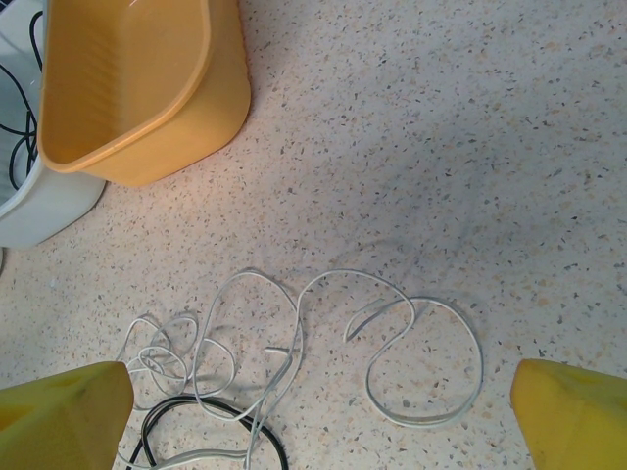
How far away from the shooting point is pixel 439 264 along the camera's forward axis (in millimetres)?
199

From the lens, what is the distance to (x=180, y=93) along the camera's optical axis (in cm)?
22.2

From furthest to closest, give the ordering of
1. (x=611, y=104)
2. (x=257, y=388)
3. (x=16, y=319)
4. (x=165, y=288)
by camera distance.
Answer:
(x=16, y=319) > (x=165, y=288) > (x=257, y=388) > (x=611, y=104)

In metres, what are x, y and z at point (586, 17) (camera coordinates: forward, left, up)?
(0.196, -0.140, 0.114)

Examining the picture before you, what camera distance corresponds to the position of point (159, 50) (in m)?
0.353

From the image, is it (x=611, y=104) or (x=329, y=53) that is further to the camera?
(x=329, y=53)

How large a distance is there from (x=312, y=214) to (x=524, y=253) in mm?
120

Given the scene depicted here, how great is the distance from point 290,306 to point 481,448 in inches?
4.77

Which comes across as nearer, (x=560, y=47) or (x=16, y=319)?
(x=560, y=47)

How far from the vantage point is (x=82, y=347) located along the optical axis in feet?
1.009

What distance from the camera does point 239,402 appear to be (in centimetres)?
23.2

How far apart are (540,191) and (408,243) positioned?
69 mm

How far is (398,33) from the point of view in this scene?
0.805 feet

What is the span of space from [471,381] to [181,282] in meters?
0.199

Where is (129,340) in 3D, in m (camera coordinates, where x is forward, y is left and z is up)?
(0.286, 0.139, -0.076)

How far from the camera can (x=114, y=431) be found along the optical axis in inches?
3.45

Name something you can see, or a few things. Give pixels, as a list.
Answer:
- white cable (294, 352)

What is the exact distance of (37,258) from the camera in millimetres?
368
